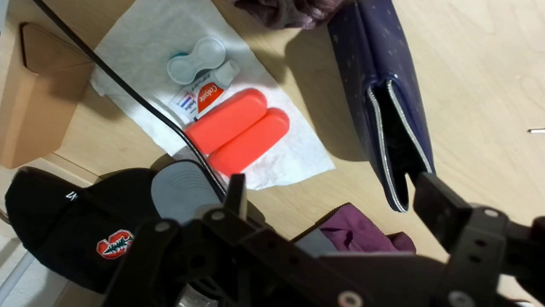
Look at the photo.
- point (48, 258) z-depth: 397 millimeters
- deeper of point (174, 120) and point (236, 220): point (174, 120)
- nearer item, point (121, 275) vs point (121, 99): point (121, 275)
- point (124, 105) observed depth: 369 millimeters
